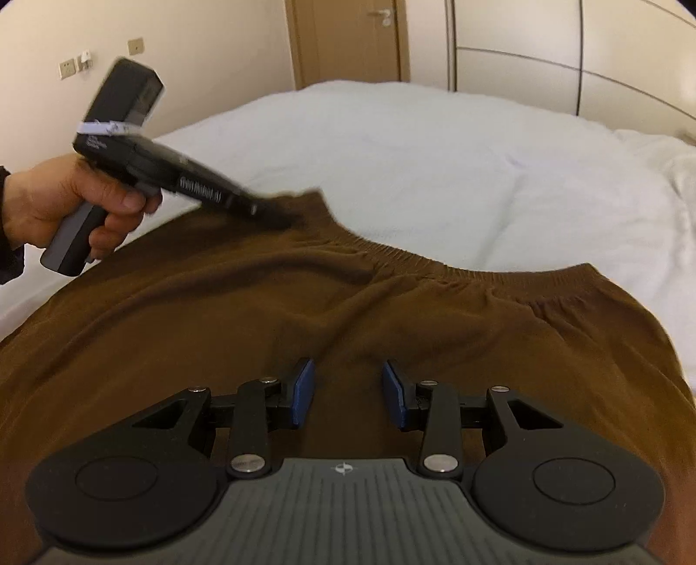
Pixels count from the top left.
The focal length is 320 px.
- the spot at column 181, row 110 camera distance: 150.4cm
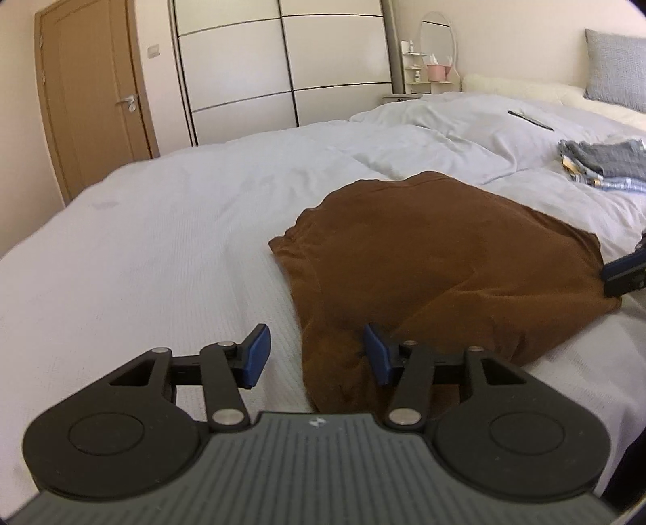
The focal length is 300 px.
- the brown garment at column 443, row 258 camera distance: 17.7cm
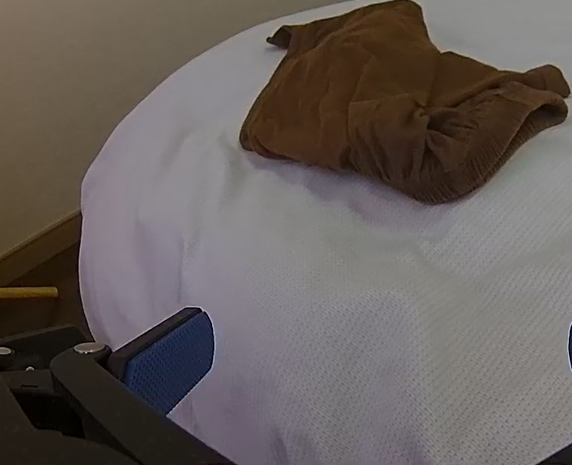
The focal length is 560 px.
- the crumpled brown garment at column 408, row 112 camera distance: 30.7cm
